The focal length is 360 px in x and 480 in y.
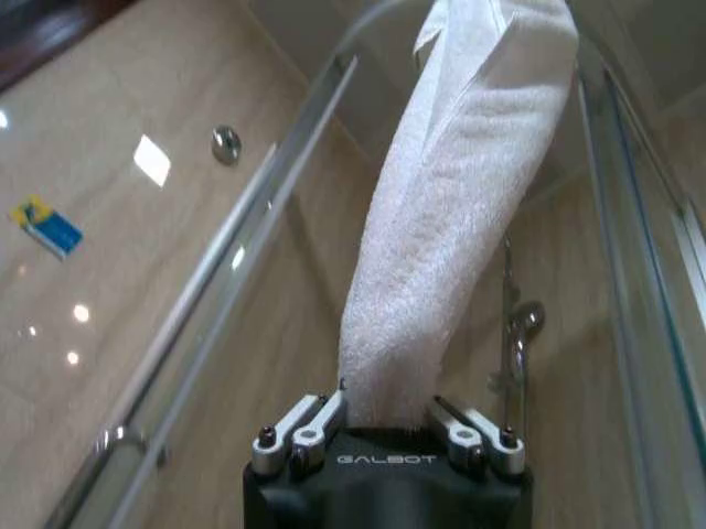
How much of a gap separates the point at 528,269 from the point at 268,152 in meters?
0.973

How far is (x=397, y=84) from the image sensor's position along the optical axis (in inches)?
52.65

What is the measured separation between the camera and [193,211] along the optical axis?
102.4 cm

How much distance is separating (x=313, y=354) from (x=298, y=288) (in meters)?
0.169

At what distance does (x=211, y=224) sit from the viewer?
3.431 ft

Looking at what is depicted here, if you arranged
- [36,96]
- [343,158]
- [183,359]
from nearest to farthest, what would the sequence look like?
[183,359] → [36,96] → [343,158]

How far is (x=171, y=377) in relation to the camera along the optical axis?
1.582ft

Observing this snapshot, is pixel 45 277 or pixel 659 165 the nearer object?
pixel 45 277

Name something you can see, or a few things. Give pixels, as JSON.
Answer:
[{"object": "towel", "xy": [441, 252]}]

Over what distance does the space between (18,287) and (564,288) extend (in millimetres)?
1420

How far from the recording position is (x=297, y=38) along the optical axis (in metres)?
1.373

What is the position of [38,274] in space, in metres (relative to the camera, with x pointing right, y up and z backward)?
(-0.691, -0.010, -0.769)

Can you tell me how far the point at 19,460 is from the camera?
2.197 feet

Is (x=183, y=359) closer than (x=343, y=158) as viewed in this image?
Yes

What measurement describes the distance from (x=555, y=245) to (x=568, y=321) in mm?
265

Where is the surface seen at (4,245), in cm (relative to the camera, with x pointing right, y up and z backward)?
(-74.4, 3.8, -75.3)

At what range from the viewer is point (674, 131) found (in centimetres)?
108.9

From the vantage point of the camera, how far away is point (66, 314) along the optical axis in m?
0.778
